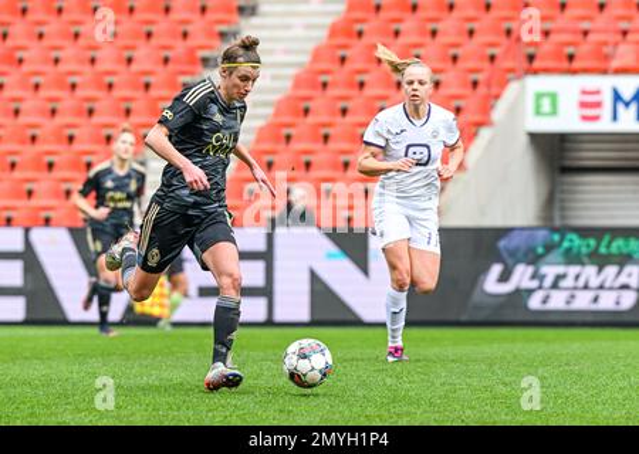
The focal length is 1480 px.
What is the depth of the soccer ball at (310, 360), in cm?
885.9
